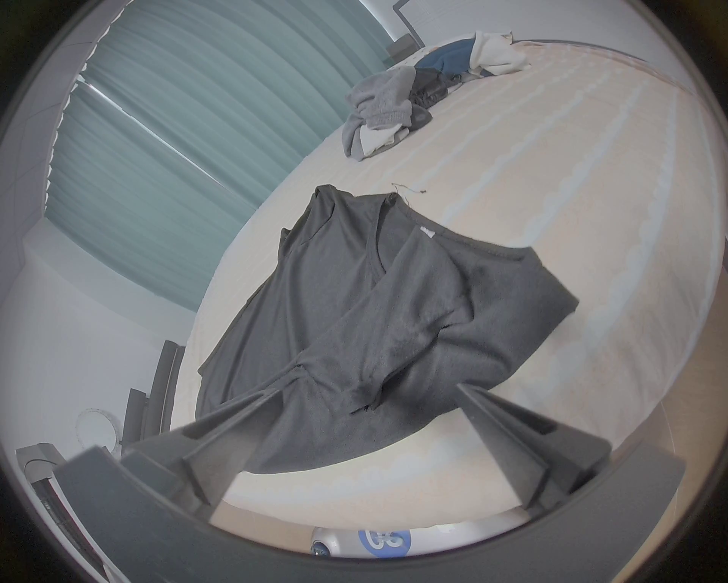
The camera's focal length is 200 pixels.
Which sits closer to the camera, the spot at x=289, y=362 or the spot at x=386, y=279, in this frame? the spot at x=386, y=279
How long would a straight line from the spot at x=381, y=222 to the spot at x=355, y=396 be? 7.4 inches
Could you work out the distance between the spot at x=408, y=467 and the spot at x=283, y=266? 13.3 inches
